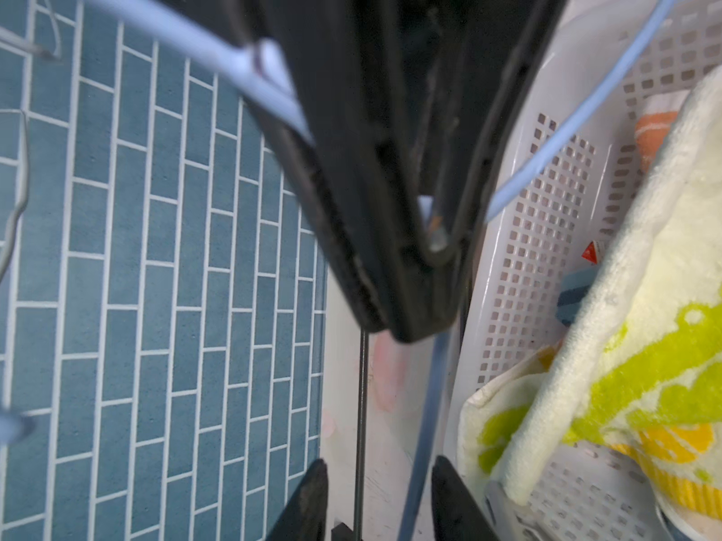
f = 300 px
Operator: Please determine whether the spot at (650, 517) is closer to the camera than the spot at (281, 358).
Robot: Yep.
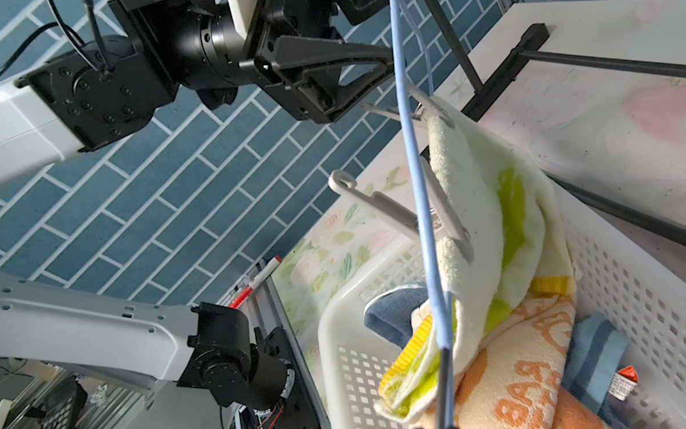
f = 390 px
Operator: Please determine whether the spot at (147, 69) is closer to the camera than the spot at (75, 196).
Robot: Yep.
